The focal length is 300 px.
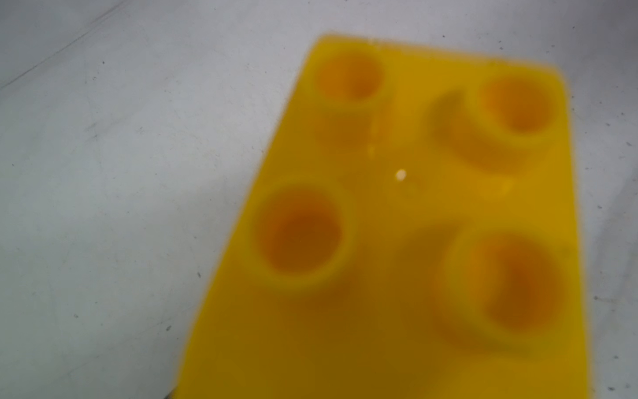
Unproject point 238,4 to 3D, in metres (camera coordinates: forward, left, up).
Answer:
(0.199, 0.050, 0.115)

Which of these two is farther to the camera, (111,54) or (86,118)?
(111,54)

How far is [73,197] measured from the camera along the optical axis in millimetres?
143

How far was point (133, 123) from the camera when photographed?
16.0 cm

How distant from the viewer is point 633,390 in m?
0.090

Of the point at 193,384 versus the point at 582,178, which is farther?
the point at 582,178

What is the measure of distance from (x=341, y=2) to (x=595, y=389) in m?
0.220

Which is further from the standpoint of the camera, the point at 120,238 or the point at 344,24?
the point at 344,24

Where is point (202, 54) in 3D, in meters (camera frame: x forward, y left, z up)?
(0.181, 0.065, 0.077)

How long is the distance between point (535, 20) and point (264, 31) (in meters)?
0.163

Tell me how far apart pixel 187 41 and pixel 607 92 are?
23.3 centimetres

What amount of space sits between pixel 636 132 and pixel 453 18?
0.369 feet

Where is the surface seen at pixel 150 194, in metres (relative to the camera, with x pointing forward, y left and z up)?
(0.141, 0.075, 0.002)

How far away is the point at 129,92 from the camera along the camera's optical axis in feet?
0.559

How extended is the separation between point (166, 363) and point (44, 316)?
5.3 centimetres

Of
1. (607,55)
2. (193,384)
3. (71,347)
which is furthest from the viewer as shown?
(607,55)

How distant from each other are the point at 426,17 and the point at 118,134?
0.596 ft

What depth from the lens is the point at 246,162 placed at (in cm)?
14.5

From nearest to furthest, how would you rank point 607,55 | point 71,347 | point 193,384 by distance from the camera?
point 193,384 < point 71,347 < point 607,55

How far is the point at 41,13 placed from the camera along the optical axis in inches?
8.10

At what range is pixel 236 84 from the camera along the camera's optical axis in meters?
0.168

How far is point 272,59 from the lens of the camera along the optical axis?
0.175m

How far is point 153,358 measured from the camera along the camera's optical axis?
0.359ft
